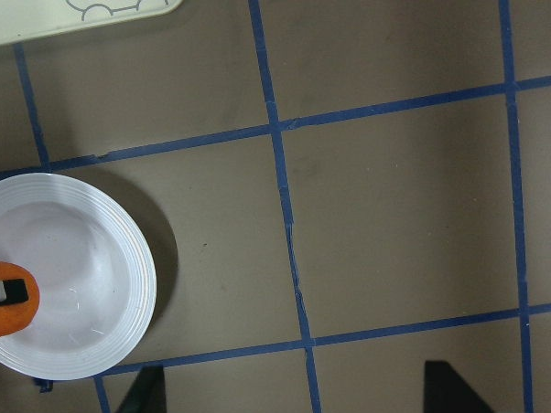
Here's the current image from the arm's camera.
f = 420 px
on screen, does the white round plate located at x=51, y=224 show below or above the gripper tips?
above
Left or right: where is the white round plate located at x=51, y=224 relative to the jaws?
left
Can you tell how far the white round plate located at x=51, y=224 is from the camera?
44.8 centimeters
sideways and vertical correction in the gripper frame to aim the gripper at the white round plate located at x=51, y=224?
23.4 centimeters to the left and 2.6 centimeters up
